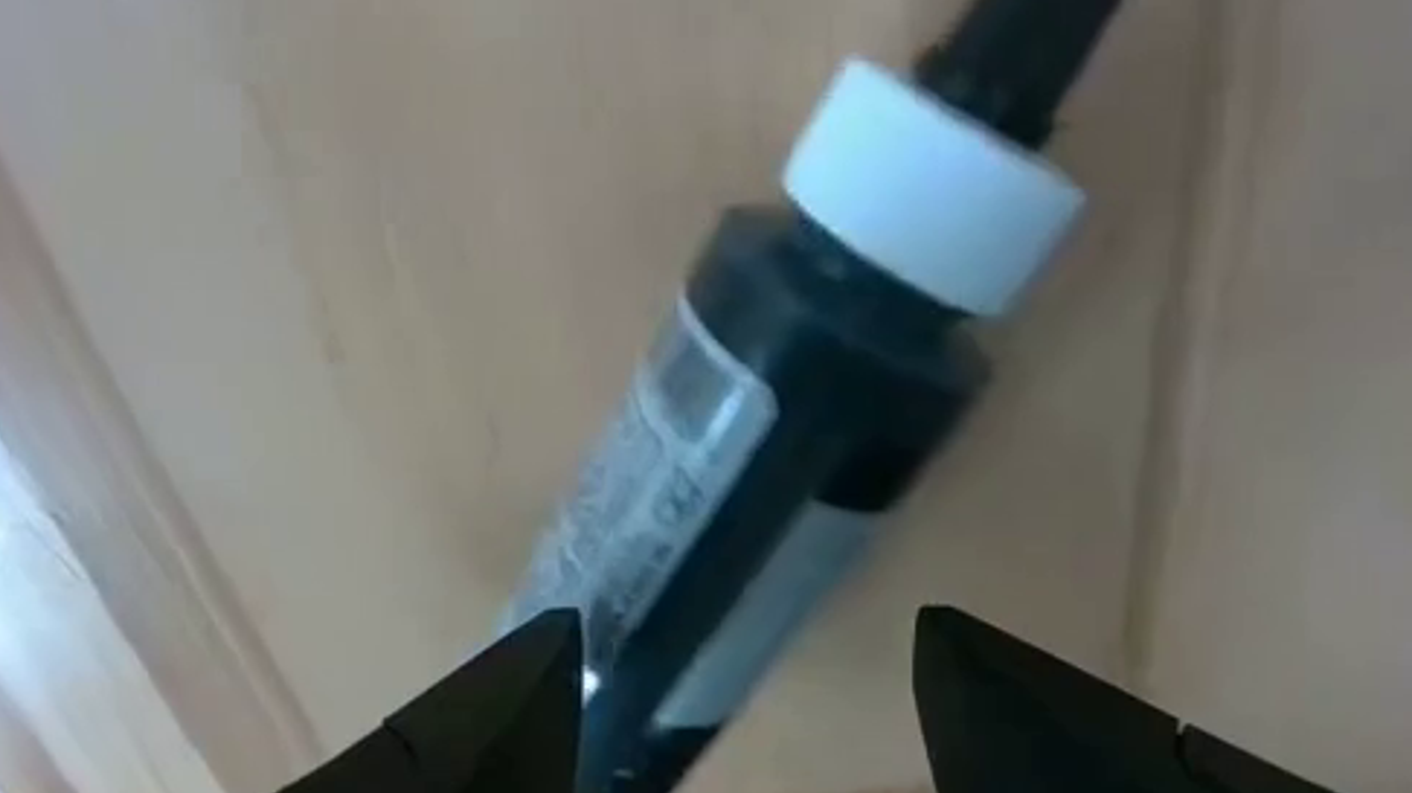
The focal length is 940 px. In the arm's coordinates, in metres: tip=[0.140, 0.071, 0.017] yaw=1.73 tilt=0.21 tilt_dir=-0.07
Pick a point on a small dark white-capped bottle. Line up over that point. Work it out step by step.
Small dark white-capped bottle: at (791, 469)
Spot straight below the gripper: (755, 640)
Error right in the image ≈ 0.002 m
Error up in the image ≈ 0.025 m
Image right, in the arm's axes = (cos(yaw), sin(yaw)) = (cos(1.73), sin(1.73)) = (-0.159, 0.987)
Image up, in the arm's axes = (-sin(yaw), cos(yaw)) = (-0.987, -0.159)
Move = error right * image right + error up * image up = 0.002 * (-0.159, 0.987) + 0.025 * (-0.987, -0.159) = (-0.025, -0.002) m
Target = tip + move = (0.140, 0.071) + (-0.025, -0.002) = (0.115, 0.069) m
Length of the move = sqrt((-0.025)^2 + (-0.002)^2) = 0.025 m
Already lined up (within 0.02 m)? 0.025 >= 0.02, so no
